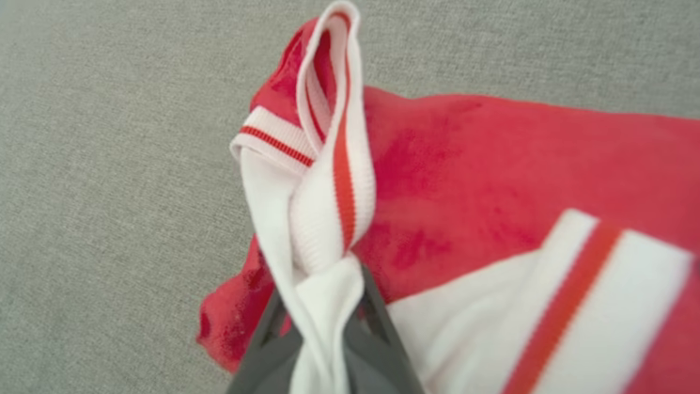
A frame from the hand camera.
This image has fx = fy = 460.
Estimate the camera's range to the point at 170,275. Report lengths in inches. Approximately 8.5 inches.
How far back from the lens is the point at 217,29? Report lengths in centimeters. Approximately 28.2 centimeters.
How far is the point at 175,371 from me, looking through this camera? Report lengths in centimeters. Approximately 19.5 centimeters.
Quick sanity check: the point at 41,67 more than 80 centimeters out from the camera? No.
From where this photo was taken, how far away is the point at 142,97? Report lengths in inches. Approximately 11.0 inches.
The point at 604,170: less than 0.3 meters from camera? Yes.
